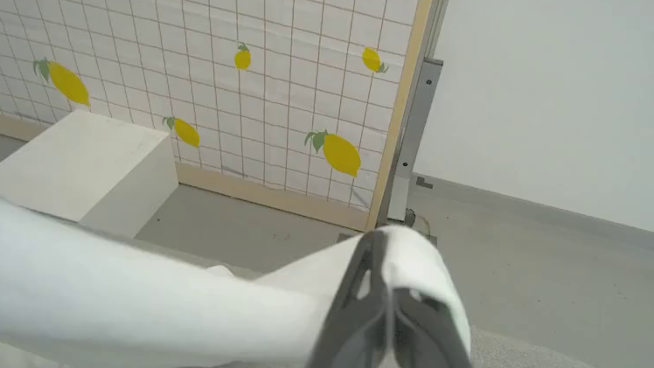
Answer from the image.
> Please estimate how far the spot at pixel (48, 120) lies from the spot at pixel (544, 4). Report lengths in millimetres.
The distance is about 1094 mm.
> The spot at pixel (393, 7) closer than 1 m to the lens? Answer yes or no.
yes
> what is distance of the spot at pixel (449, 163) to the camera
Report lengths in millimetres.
Estimated at 1054 mm.
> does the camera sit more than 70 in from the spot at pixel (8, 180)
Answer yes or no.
no
